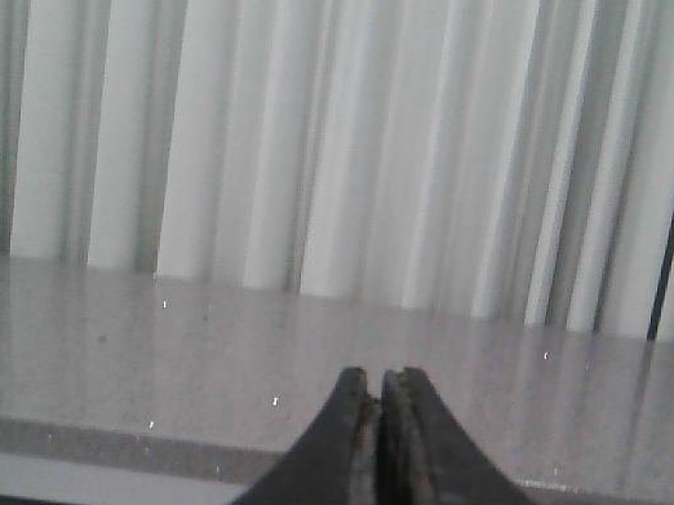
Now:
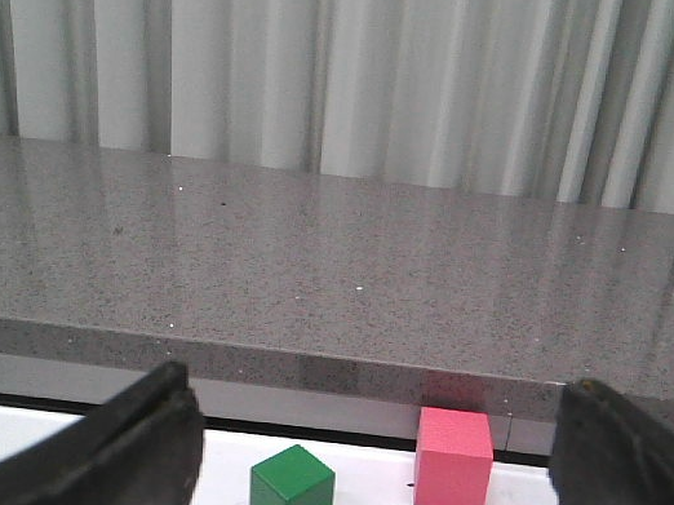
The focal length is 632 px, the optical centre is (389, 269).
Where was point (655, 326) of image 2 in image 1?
[620, 434]
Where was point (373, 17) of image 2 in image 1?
[354, 154]
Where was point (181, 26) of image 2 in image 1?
[177, 157]
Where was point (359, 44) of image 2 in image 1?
[340, 176]
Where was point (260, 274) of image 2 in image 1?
[239, 380]
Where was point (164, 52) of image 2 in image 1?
[159, 180]
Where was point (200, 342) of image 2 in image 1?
[179, 441]
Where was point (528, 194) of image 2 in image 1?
[498, 315]
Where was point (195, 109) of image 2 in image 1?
[184, 231]
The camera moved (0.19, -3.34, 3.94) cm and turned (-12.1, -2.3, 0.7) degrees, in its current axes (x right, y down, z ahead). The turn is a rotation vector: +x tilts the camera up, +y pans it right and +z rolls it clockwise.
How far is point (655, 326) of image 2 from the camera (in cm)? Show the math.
Match in image 1: (620, 434)
Lens distortion: small
With the camera's turn undone = (620, 434) rotated by (12.1, 2.3, -0.7) degrees = (643, 295)
Parallax in y = 295 − 326 = -31 px
Pixels from centre = 295 − 269 = 26 px
Depth = (focal length × move down − pixels from centre × move ahead) ÷ parallax = (632 × (-3.34) − 26 × 3.94) ÷ (-31) = (-2110.88 − 102.44) ÷ (-31) = -2213.32 ÷ (-31) = 71.4 cm
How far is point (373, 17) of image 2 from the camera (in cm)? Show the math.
Match in image 1: (354, 154)
Lens distortion: small
With the camera's turn undone = (354, 154) rotated by (12.1, 2.3, -0.7) degrees = (376, 9)
Parallax in y = 9 − 17 = -8 px, too small to triangulate
Depth ≈ 105.6 cm
